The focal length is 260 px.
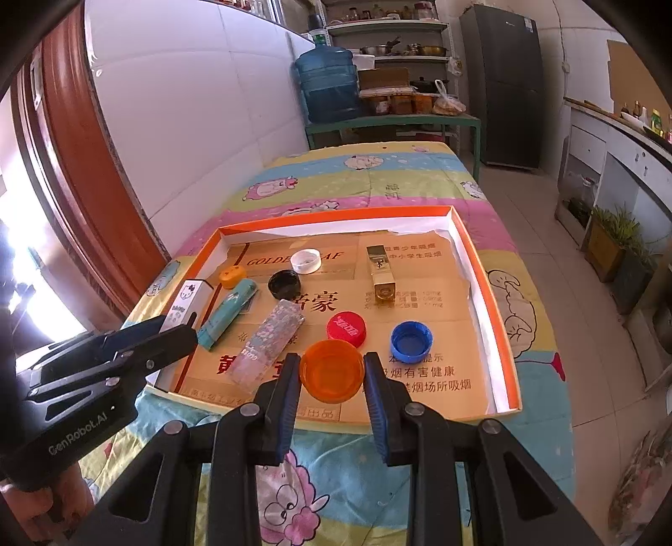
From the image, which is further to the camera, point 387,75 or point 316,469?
point 387,75

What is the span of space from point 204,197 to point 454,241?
0.458m

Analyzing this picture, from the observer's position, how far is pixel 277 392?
8.7cm

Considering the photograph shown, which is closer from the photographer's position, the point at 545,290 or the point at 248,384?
the point at 248,384

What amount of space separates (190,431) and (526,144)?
2494 mm

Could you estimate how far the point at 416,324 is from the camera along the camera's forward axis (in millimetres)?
184

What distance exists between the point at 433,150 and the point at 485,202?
0.291 m

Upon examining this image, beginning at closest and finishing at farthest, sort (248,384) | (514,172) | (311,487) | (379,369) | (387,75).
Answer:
1. (379,369)
2. (311,487)
3. (248,384)
4. (387,75)
5. (514,172)

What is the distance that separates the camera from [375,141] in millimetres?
1637

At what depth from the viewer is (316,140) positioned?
1.106 metres

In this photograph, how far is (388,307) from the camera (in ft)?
0.698

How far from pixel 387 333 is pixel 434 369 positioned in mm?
47

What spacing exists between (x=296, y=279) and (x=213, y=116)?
0.487 m

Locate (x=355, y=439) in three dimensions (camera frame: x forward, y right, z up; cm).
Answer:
(14.4, 1.3, -9.3)

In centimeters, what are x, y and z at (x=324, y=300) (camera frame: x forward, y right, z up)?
(23.0, -0.8, -0.6)

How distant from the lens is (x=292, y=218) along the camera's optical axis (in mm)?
296

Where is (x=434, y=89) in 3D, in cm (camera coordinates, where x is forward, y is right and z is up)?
(150.2, 81.9, 167.6)

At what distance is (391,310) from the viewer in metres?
0.210

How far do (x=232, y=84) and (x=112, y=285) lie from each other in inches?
22.14

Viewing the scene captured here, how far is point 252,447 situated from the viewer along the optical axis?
0.211ft

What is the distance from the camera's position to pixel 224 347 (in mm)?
214

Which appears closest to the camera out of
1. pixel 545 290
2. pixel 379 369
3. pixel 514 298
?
pixel 379 369

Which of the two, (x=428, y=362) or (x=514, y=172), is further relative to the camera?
(x=514, y=172)
